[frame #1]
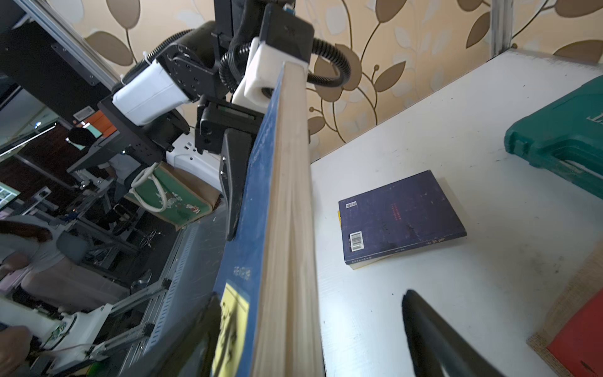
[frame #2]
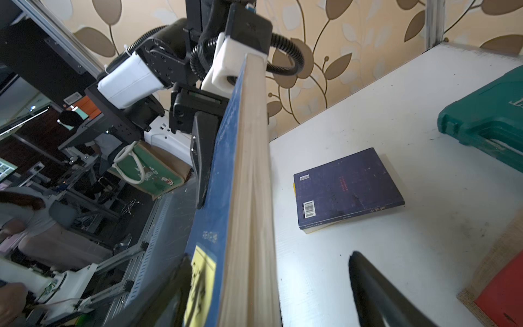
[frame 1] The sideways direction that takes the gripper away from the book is left.
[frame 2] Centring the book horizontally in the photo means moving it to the left.
